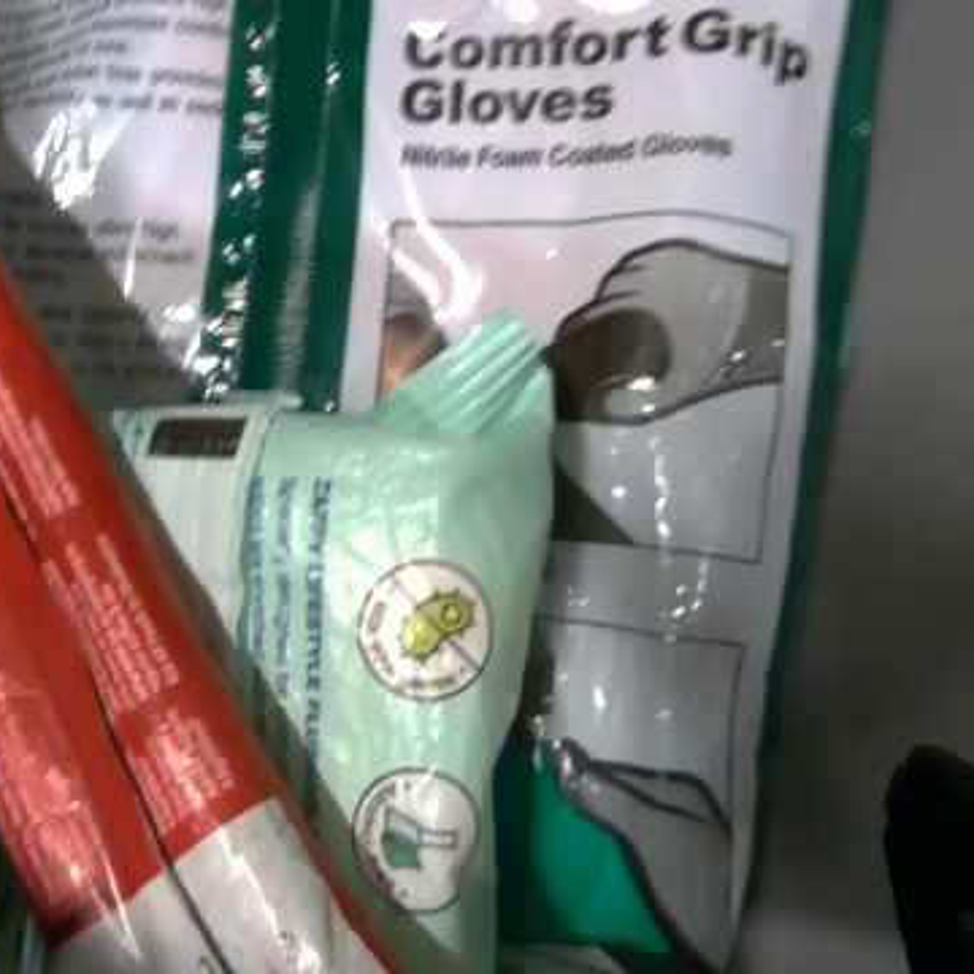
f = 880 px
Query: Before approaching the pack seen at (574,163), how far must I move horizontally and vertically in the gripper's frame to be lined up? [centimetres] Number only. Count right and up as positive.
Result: [1.7, 6.1]
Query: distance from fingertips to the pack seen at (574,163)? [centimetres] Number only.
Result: 7.5
